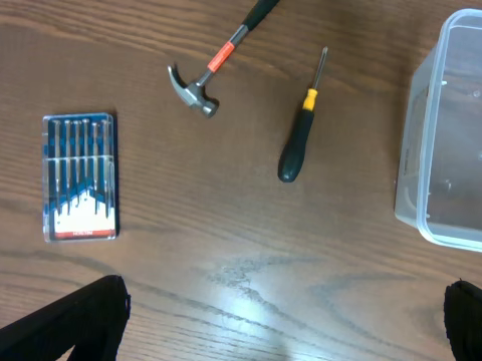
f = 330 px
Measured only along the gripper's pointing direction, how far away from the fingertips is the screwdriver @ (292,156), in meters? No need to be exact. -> Looks like 0.24m.
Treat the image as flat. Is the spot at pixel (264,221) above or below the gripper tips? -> The spot at pixel (264,221) appears above the gripper tips in the image.
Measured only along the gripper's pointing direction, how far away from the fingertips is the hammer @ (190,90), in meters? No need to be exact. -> Looks like 0.28m.
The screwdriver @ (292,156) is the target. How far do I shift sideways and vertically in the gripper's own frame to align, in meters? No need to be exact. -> You'd move 0.01m right and 0.05m down.
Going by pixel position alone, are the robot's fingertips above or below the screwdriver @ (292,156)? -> The robot's fingertips appear below the screwdriver @ (292,156) in the camera image.
